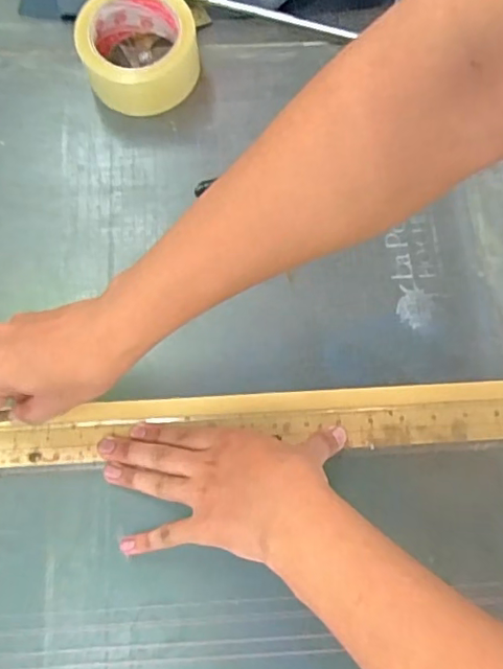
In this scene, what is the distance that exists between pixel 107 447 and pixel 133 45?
1.274 feet

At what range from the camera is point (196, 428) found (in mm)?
453

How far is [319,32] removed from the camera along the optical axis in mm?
597

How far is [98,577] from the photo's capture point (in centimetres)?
43.6

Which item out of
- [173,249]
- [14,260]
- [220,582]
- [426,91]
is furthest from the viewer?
[14,260]

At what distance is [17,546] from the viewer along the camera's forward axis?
437mm

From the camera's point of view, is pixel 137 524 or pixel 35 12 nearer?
pixel 137 524

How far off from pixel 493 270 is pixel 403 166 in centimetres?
29.8

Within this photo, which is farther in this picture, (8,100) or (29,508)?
(8,100)

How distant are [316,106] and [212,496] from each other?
247 millimetres

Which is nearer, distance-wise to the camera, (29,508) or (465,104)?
(465,104)

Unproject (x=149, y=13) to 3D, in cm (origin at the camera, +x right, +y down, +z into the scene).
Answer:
(-9.4, -29.4, 56.0)

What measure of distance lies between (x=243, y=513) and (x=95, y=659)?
16.8 centimetres

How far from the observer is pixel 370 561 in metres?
0.291

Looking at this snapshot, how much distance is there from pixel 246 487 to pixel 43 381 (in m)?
0.143

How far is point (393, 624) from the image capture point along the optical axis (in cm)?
26.7

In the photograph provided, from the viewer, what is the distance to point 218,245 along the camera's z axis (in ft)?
1.051

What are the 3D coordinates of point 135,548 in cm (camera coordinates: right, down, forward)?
(-8.2, 15.1, 42.5)

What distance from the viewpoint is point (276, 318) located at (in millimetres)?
506

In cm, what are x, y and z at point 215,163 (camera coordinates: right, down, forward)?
(-3.2, -15.3, 54.5)

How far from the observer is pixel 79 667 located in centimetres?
41.7

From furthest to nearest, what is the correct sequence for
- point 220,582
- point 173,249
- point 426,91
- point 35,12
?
point 35,12 > point 220,582 > point 173,249 > point 426,91

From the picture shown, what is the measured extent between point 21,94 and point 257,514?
44.6cm
